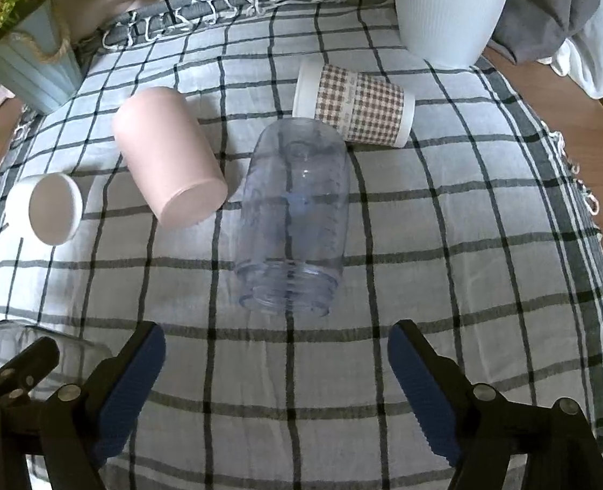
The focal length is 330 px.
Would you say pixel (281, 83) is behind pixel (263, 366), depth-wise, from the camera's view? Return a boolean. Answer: true
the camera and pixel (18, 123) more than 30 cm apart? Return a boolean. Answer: true
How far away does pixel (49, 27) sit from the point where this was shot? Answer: about 27.1 cm
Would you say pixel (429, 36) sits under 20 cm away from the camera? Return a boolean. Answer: false
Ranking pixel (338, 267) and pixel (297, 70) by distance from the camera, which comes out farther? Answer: pixel (297, 70)
